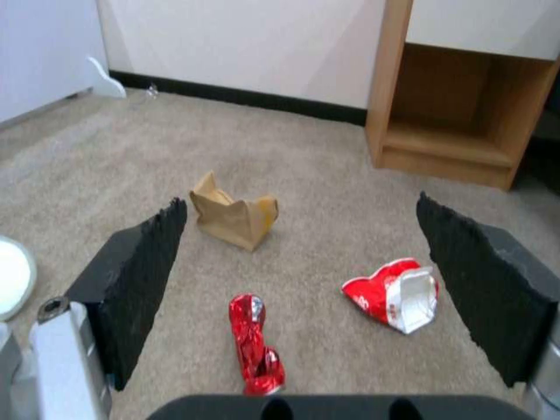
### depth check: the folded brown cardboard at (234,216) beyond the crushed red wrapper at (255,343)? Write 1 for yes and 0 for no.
1

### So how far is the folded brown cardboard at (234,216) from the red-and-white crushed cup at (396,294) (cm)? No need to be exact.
30 cm

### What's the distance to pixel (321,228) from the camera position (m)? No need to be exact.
0.65 m

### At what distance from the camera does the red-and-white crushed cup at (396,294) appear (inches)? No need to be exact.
17 in

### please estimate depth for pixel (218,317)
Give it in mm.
462 mm

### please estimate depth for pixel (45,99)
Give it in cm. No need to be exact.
99 cm

